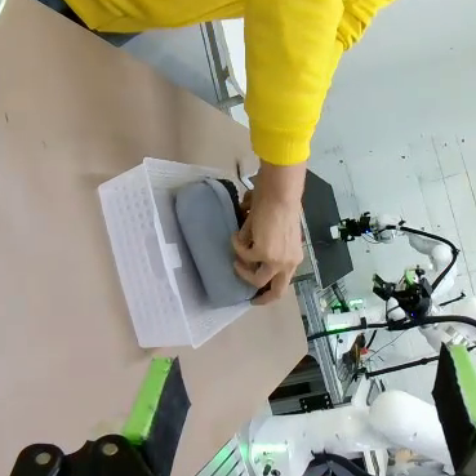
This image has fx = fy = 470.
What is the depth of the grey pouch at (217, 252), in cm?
67.0
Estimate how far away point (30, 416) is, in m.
0.330
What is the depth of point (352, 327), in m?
1.928
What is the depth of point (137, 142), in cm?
63.0
